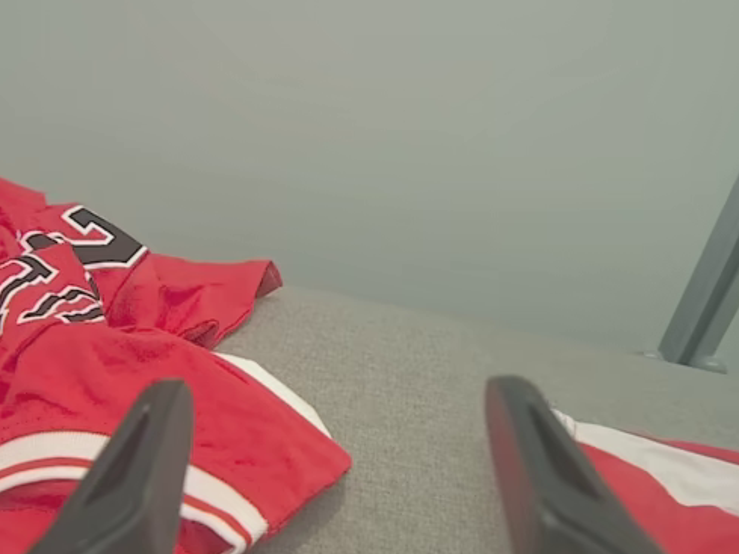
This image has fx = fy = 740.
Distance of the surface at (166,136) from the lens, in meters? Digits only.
0.732
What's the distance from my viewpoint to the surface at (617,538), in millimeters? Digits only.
74
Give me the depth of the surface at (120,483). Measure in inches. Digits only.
3.3
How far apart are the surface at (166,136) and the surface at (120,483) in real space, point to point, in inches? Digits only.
27.1
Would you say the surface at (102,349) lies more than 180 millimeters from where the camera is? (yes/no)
yes
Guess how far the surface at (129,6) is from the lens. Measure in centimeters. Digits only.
68.1
